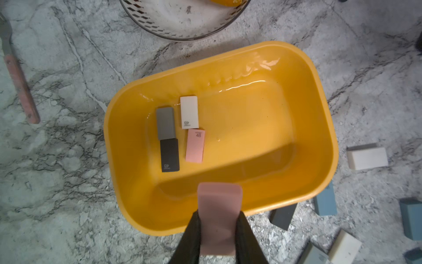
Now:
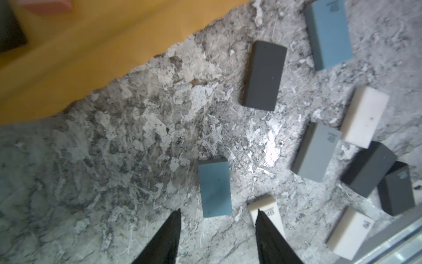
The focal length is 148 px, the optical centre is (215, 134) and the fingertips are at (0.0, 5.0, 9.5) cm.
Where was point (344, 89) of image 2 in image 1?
[333, 227]
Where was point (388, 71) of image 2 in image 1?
[364, 224]
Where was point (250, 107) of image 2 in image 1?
[273, 223]
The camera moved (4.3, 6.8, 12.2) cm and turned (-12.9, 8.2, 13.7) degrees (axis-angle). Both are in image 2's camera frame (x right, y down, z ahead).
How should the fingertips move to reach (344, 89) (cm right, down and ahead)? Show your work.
Match in image 1: (333, 227)
Lens distortion: small, but non-square pixels can throw off triangulation
Estimated depth ≈ 12.5 cm
Right of the camera ≈ 10.9 cm
Down from the camera ≈ -3.6 cm
Offset = (right, down, depth) - fingertips = (10.9, -3.6, 12.5) - (0.0, 5.0, 9.5) = (10.9, -8.6, 3.0) cm
Between the fingers? no
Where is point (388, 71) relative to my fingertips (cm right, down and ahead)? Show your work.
Match in image 1: (364, 224)
Lens distortion: small, but non-square pixels can throw off triangulation
Estimated depth ≈ 12.6 cm
Right of the camera ≈ 14.8 cm
Down from the camera ≈ -5.1 cm
Offset = (right, down, depth) - fingertips = (14.8, -5.1, 12.6) - (0.0, 5.0, 9.5) = (14.8, -10.1, 3.1) cm
Between the fingers? no
